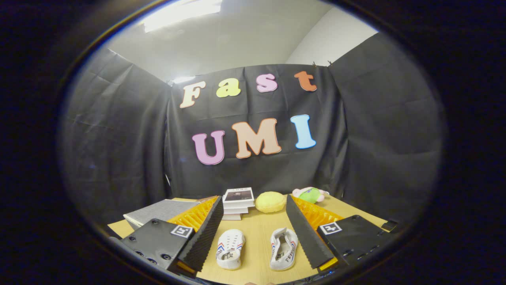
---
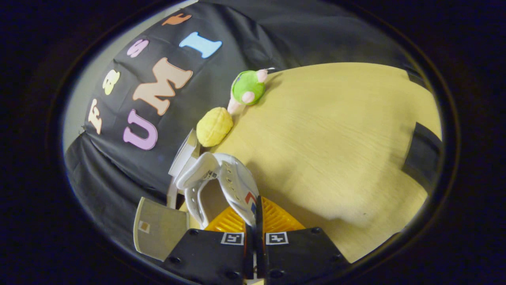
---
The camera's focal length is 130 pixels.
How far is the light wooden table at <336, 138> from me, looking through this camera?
5.9 inches
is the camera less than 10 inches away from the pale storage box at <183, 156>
no
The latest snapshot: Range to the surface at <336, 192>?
4.5 inches
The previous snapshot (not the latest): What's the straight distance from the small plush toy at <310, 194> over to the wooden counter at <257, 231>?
13.1 inches
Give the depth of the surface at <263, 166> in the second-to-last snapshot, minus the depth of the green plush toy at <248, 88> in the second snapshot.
26.8 inches
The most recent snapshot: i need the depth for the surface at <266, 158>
9.1 inches
